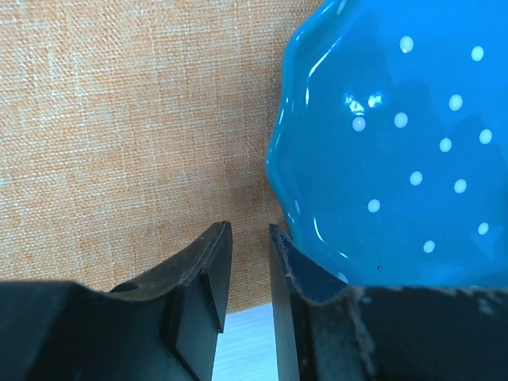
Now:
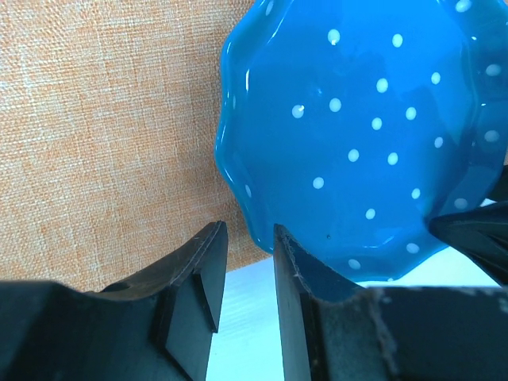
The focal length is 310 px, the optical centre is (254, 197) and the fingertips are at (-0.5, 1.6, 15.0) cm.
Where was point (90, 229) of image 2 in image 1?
[129, 247]
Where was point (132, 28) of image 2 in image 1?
[188, 36]
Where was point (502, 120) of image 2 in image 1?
out of view
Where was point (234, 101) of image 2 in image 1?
[293, 105]
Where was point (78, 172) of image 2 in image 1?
[122, 186]
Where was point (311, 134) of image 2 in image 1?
[371, 149]
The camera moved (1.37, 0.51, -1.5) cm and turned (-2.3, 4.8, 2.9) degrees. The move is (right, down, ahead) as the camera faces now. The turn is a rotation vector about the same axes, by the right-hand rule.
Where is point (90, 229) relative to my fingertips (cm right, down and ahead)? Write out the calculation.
Match in image 1: (129, 247)
Lens distortion: small
With the camera's turn undone = (129, 247) rotated by (2.3, -4.8, -2.9) degrees = (101, 243)
Shift in y = 243 − 229 = 14 px
Pixels from centre = 243 − 197 = 46 px
Depth = (focal length × move down − pixels from centre × move ahead) ÷ shift = (310 × 0.51 − 46 × (-1.5)) ÷ 14 = (158.1 − (-69)) ÷ 14 = 227.1 ÷ 14 = 16.2 cm
Right of the camera = (x − centre x) × depth ÷ focal length = (90 − 254) × 16.2 ÷ 310 = -8.6 cm
Down from the camera = (y − centre y) × depth ÷ focal length = (229 − 197) × 16.2 ÷ 310 = 1.7 cm
Offset = (right, down, depth) − fingertips = (-8.6, 1.7, 16.2) − (-0.5, 1.6, 15.0) = (-8.1, 0.1, 1.2) cm
Would closing now pinch that exact spot? no
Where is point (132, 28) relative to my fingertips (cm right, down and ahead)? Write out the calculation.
Match in image 1: (188, 36)
Lens distortion: small
With the camera's turn undone = (188, 36) rotated by (2.3, -4.8, -2.9) degrees = (150, 20)
Shift in x = 150 − 132 = 18 px
Pixels from centre = 150 − 254 = -104 px
Depth = (focal length × move right − pixels from centre × move ahead) ÷ shift = (310 × 1.37 − (-104) × (-1.5)) ÷ 18 = (424.7 − 156) ÷ 18 = 268.7 ÷ 18 = 14.9 cm
Right of the camera ≈ -5.9 cm
Down from the camera ≈ -8.3 cm
Offset = (right, down, depth) − fingertips = (-5.9, -8.3, 14.9) − (-0.5, 1.6, 15.0) = (-5.4, -9.9, -0.1) cm
Would closing now pinch that exact spot? no
